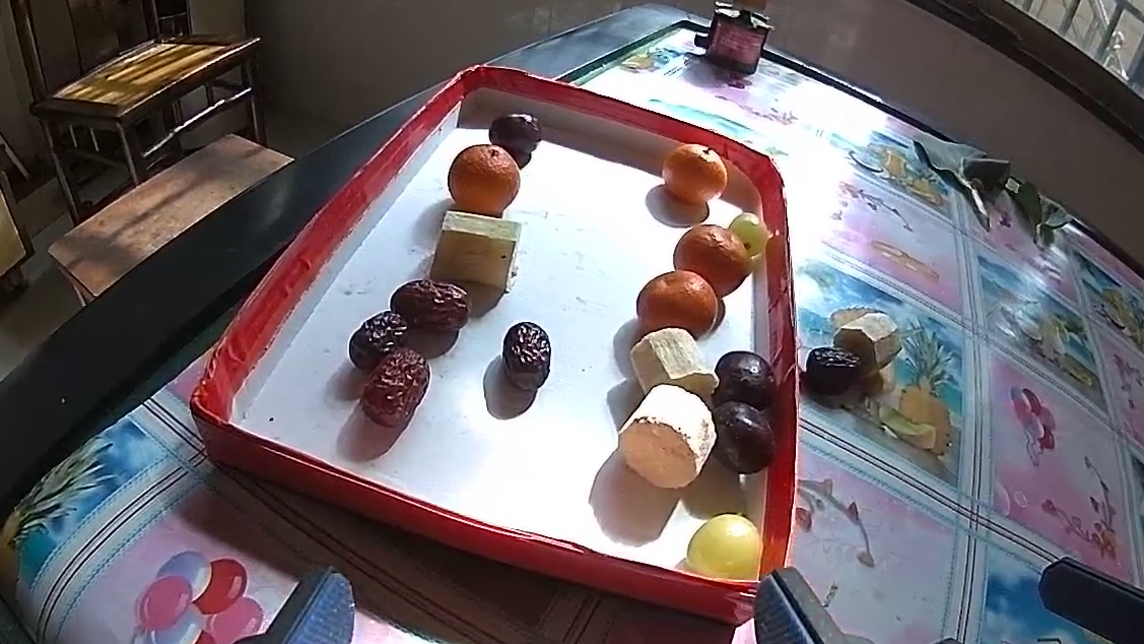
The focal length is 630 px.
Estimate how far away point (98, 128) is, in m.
0.908
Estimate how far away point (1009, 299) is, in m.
0.372
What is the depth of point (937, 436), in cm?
27.1
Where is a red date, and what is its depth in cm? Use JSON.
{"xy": [399, 382], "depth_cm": 21.5}
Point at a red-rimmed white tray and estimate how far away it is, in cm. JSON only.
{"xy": [495, 473], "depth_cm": 21.9}
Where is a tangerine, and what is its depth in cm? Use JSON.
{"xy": [484, 176], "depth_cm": 28.5}
